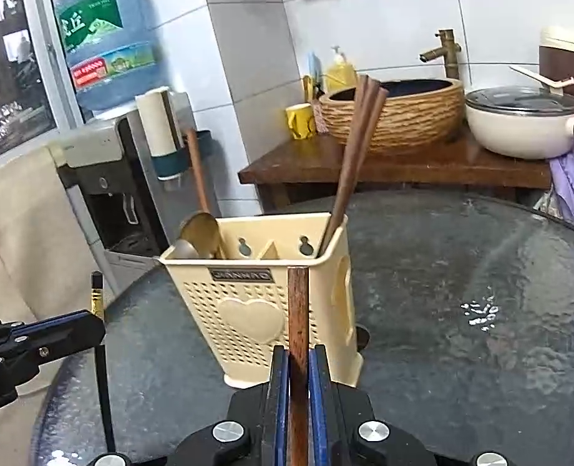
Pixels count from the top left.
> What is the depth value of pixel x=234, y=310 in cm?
30.0 centimeters
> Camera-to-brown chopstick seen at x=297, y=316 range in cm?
12.2 centimeters
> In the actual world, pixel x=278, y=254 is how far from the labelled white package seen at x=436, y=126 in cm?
I can't see the labelled white package here.
